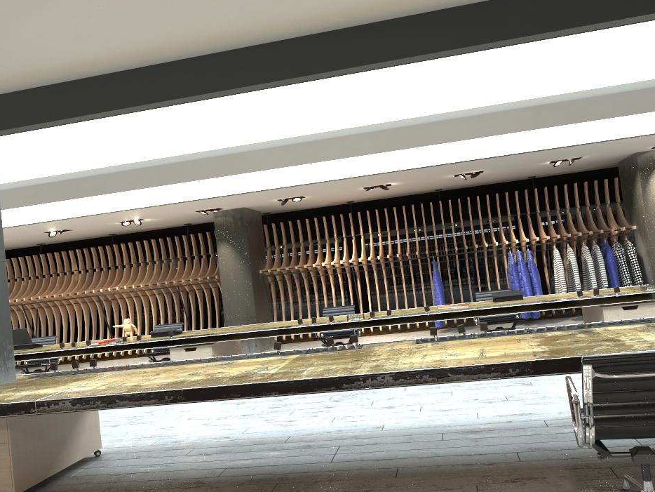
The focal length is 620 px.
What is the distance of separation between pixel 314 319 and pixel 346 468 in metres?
3.29

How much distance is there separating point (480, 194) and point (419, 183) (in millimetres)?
5369

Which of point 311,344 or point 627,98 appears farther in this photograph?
point 311,344

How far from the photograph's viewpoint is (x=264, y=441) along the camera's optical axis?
529 centimetres

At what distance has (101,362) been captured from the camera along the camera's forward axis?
13261 mm

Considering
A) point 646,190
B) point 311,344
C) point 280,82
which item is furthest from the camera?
point 311,344

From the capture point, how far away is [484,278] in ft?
62.1

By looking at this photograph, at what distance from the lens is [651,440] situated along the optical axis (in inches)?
166

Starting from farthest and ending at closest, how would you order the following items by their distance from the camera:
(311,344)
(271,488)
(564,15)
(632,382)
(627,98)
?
(311,344)
(627,98)
(271,488)
(564,15)
(632,382)

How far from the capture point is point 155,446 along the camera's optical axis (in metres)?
5.54

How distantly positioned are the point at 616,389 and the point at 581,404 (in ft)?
8.89

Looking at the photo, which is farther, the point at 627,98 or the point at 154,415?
the point at 154,415

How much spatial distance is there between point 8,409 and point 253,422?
2.50m

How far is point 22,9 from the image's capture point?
293 centimetres

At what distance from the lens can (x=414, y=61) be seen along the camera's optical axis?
3.64 m

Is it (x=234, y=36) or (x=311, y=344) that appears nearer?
(x=234, y=36)

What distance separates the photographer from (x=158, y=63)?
151 inches

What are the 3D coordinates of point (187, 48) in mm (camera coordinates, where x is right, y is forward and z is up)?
(-827, 3653, 1169)

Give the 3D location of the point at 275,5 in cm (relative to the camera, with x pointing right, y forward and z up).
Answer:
(-27, 323, 125)

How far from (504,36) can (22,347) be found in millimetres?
8240

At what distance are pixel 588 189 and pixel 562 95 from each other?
13.2 meters

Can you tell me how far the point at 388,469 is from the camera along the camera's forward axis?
4224mm

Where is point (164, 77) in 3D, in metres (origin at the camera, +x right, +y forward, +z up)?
(-1.01, 3.84, 1.05)
